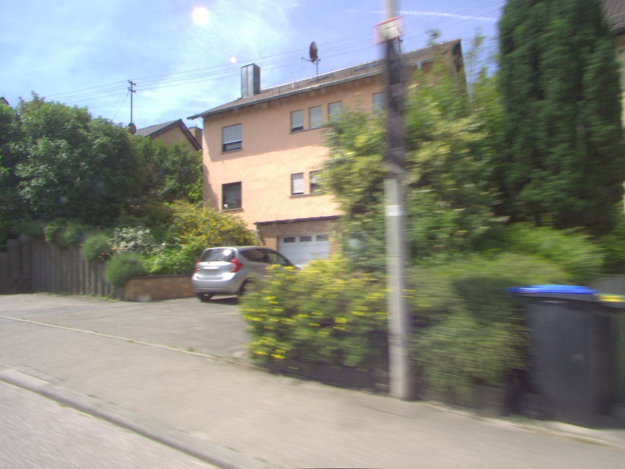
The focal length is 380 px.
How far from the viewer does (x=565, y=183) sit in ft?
18.7

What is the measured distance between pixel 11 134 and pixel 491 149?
48.8ft

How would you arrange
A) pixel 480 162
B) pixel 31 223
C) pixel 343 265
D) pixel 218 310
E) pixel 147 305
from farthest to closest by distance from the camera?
pixel 31 223 > pixel 147 305 > pixel 218 310 > pixel 480 162 > pixel 343 265

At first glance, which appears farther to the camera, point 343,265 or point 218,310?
point 218,310

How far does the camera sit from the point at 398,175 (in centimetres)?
351

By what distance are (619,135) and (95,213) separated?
14.3 meters

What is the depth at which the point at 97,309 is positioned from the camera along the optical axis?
9.01 m

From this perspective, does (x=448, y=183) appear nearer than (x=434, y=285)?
No

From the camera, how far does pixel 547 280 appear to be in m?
3.87

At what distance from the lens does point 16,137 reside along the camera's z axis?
1319 cm

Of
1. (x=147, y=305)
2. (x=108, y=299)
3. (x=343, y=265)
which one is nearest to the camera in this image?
(x=343, y=265)

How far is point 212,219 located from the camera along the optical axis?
14.3 metres

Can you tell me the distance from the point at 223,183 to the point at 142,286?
9.38 m

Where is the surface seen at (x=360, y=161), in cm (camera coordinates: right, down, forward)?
(76, -109, 597)

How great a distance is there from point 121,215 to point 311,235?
6.54 meters

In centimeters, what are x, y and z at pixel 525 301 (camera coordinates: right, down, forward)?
(182, 55, 316)

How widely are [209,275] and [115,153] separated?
240 inches

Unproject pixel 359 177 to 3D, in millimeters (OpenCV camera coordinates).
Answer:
(737, -839, 5862)

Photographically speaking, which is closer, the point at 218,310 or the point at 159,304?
the point at 218,310

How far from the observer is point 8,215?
1270 centimetres

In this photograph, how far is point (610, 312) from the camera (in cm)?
323

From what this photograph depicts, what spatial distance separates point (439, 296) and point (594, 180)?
3.87 m

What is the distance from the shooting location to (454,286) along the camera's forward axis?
3.91m
